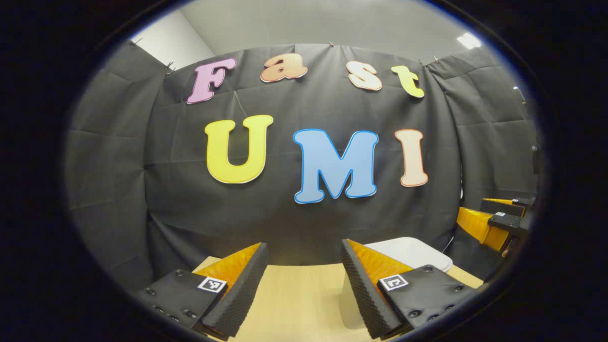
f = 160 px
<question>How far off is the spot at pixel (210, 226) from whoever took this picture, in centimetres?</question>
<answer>about 65.6 cm</answer>
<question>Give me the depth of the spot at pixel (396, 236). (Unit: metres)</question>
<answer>about 0.704 m</answer>
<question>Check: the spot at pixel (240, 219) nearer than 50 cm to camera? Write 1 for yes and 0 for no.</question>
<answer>0</answer>
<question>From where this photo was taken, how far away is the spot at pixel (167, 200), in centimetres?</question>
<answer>about 64.5 cm</answer>
